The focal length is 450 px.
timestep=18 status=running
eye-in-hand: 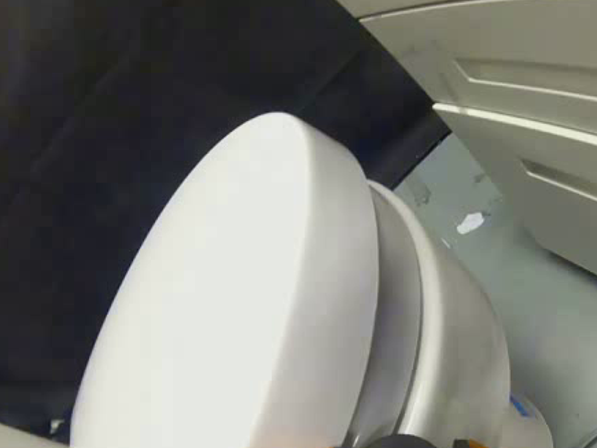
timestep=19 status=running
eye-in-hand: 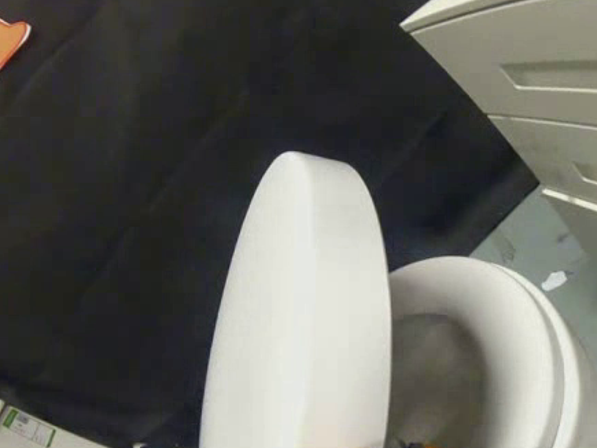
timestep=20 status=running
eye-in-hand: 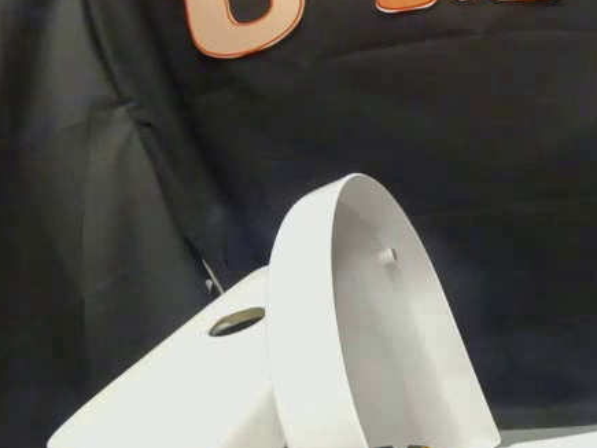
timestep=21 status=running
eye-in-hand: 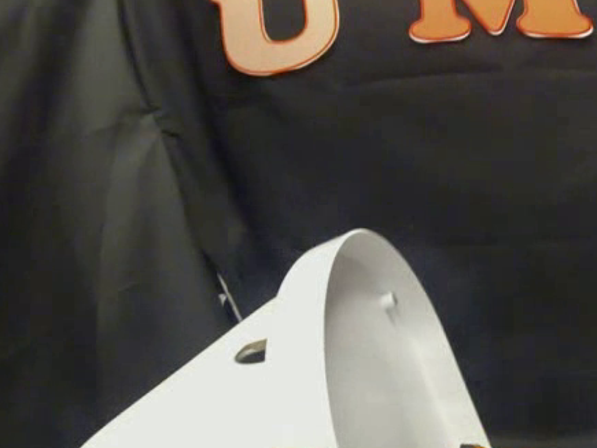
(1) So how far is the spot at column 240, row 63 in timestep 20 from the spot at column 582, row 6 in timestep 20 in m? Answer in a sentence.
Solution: A straight line from the spot at column 240, row 63 in timestep 20 to the spot at column 582, row 6 in timestep 20 would be 0.794 meters long.
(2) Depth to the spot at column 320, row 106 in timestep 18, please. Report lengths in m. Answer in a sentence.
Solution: The range from the camera to the spot at column 320, row 106 in timestep 18 is 0.858 meters.
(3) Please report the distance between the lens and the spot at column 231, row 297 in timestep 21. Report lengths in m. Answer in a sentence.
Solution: The distance between the lens and the spot at column 231, row 297 in timestep 21 is 1.219 meters.
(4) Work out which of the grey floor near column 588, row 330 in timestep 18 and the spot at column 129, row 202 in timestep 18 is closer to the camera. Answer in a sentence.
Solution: Out of the grey floor near column 588, row 330 in timestep 18 and the spot at column 129, row 202 in timestep 18, closest to the camera is the grey floor near column 588, row 330 in timestep 18.
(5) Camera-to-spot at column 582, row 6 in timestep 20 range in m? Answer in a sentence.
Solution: Judging by eye, the spot at column 582, row 6 in timestep 20 is 0.726 meters from the camera.
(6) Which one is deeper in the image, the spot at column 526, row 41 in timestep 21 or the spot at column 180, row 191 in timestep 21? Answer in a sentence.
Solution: For the spot at column 180, row 191 in timestep 21 versus the spot at column 526, row 41 in timestep 21, the deeper object is the spot at column 180, row 191 in timestep 21.
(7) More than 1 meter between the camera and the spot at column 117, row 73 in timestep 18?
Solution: Nope.
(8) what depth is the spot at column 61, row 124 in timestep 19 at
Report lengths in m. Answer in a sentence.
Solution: The spot at column 61, row 124 in timestep 19 has a depth from the camera of 0.844 meters.
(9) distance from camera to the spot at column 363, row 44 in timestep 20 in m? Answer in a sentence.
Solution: The spot at column 363, row 44 in timestep 20 sits 0.910 meters from the camera.
